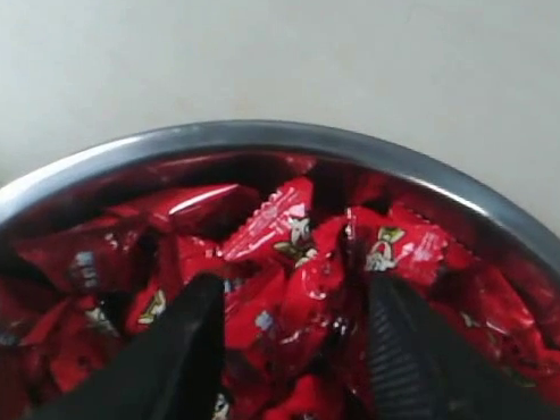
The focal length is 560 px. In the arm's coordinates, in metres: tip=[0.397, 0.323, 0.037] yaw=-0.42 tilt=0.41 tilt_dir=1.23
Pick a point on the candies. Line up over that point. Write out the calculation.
Candies: pixel (285, 244)
Spot straight below the gripper: (299, 291)
Gap right in the image ≈ -0.004 m
Gap up in the image ≈ 0.011 m
Image right, in the arm's axes = (cos(yaw), sin(yaw)) = (cos(-0.42), sin(-0.42)) = (0.913, -0.408)
Image up, in the arm's axes = (-sin(yaw), cos(yaw)) = (0.408, 0.913)
Move = gap right × image right + gap up × image up = -0.004 × (0.913, -0.408) + 0.011 × (0.408, 0.913) = (0.001, 0.012) m
New position = tip + move = (0.397, 0.323) + (0.001, 0.012) = (0.398, 0.335) m
Length of the move = √(0.001² + 0.012²) = 0.012 m
Lined up before moving (within 0.02 m)? 0.012 < 0.02, so yes
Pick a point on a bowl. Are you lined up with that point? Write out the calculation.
Bowl: pixel (281, 132)
Spot straight below the gripper: (299, 291)
Gap right in the image ≈ -0.005 m
Gap up in the image ≈ 0.041 m
Image right, in the arm's axes = (cos(yaw), sin(yaw)) = (cos(-0.42), sin(-0.42)) = (0.913, -0.408)
Image up, in the arm's axes = (-sin(yaw), cos(yaw)) = (0.408, 0.913)
Move = gap right × image right + gap up × image up = -0.005 × (0.913, -0.408) + 0.041 × (0.408, 0.913) = (0.012, 0.039) m
New position = tip + move = (0.397, 0.323) + (0.012, 0.039) = (0.409, 0.362) m
Length of the move = √(0.012² + 0.039²) = 0.041 m
Lined up (within 0.02 m)? 0.041 ≥ 0.02, so no
